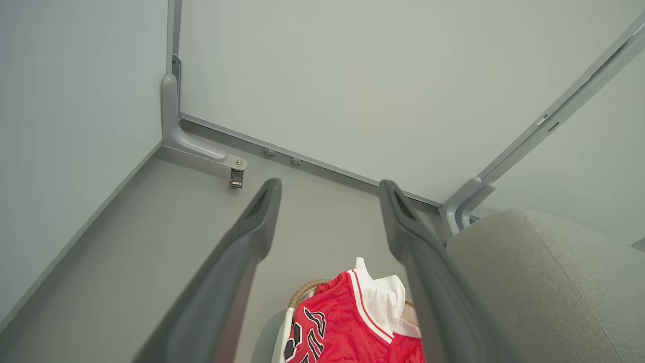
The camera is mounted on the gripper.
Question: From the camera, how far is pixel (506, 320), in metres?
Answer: 0.474 metres.

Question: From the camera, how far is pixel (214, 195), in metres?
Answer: 0.640 metres.

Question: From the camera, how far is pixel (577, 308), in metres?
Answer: 0.399 metres.

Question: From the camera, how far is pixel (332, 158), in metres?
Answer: 0.780 metres.

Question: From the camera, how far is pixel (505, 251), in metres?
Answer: 0.529 metres.

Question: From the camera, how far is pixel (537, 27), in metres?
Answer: 0.525 metres.

